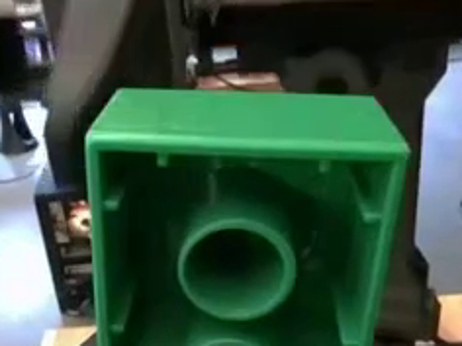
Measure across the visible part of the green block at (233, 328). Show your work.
Actual span ≈ 3.1 cm
Edge pixels: (96, 324), (372, 333)
Span in the image = sqrt((372 - 96)^2 + (333 - 324)^2) = 276 px
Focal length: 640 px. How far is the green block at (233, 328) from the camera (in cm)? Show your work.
Depth = focal length * actual span / span in the image = 640 * 3.1 / 276 = 7.2 cm
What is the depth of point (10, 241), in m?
2.891
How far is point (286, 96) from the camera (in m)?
0.081
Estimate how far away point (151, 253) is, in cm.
8.1
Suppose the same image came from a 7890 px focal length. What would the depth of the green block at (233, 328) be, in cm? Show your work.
Depth = focal length * actual span / span in the image = 7890 * 3.1 / 276 = 88.6 cm
